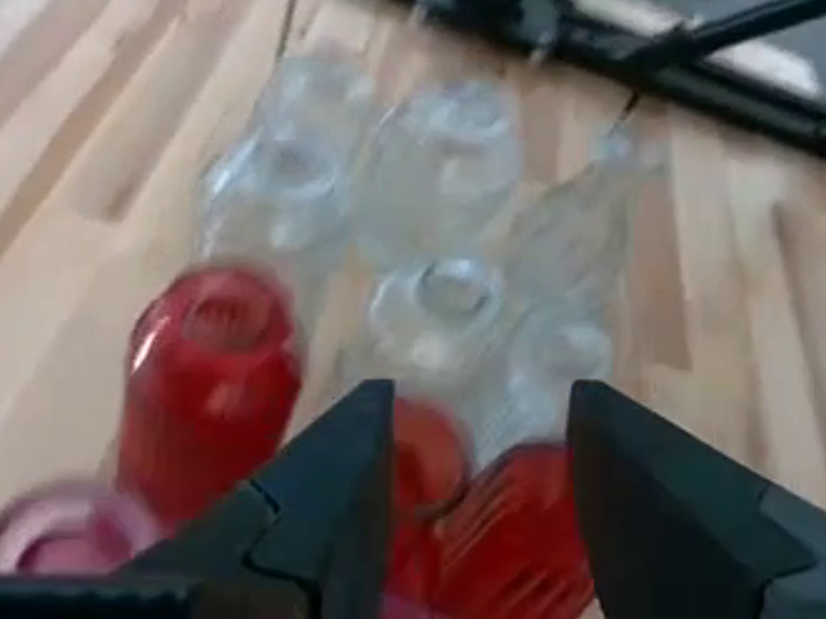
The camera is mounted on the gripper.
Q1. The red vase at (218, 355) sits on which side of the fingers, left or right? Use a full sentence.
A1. To bring the tool in line with the red vase at (218, 355), nudge it left.

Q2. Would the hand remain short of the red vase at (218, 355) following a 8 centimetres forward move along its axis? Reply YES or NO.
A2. YES.

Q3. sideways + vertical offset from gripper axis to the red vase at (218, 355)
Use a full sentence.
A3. The in-plane displacement from the gripper axis to the red vase at (218, 355) amounts to 6.4 centimetres to the left and 3.7 centimetres down.

